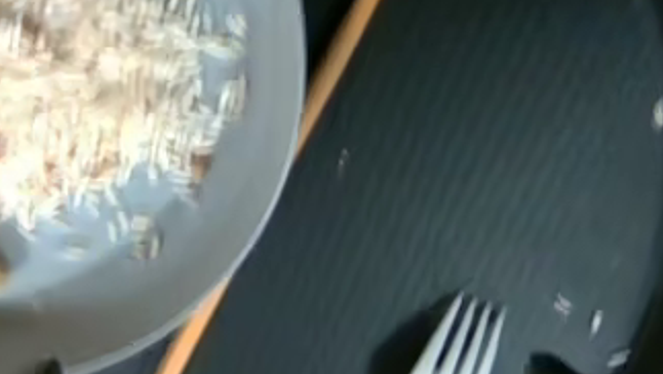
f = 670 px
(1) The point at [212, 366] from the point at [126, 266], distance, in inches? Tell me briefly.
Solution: The 3D distance between the point at [212, 366] and the point at [126, 266] comes to 1.8 in.
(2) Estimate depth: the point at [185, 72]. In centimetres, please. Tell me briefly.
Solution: The point at [185, 72] has a depth from the camera of 17.0 cm.
